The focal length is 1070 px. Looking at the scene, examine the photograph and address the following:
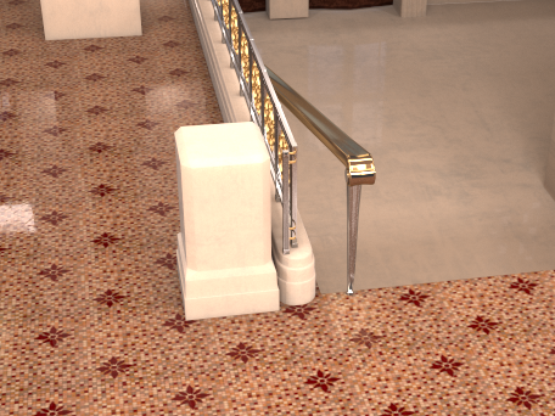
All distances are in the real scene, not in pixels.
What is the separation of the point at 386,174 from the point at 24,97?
6139 mm

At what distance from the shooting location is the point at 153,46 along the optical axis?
8.01 meters

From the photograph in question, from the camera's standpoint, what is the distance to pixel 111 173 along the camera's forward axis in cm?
630

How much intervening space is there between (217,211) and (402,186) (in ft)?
25.4

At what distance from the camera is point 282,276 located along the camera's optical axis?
16.7 ft

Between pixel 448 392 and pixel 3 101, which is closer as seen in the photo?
pixel 448 392

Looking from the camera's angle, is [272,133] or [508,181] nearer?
[272,133]

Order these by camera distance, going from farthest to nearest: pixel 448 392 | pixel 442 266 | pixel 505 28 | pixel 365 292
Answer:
pixel 505 28
pixel 442 266
pixel 365 292
pixel 448 392

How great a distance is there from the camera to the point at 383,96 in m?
14.5

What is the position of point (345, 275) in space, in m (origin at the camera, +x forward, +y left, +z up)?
(10.74, -0.68, -0.68)

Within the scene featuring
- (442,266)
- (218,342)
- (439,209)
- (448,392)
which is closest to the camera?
(448,392)

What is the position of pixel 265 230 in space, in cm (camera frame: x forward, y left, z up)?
(490, 5, -10)

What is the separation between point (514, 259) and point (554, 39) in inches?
258

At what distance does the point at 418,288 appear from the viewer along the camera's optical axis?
5.24 metres

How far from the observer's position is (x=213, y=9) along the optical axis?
7.97 m

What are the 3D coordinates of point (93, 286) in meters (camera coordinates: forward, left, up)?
(5.29, 0.89, -0.38)

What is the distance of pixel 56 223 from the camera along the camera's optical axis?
5817 millimetres

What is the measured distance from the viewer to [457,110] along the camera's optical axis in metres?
14.2

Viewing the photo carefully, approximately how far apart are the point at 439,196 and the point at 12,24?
553cm

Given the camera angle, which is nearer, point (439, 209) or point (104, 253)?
point (104, 253)

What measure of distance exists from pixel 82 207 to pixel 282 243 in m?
1.43

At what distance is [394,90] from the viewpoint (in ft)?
48.3

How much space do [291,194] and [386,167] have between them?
7.89m
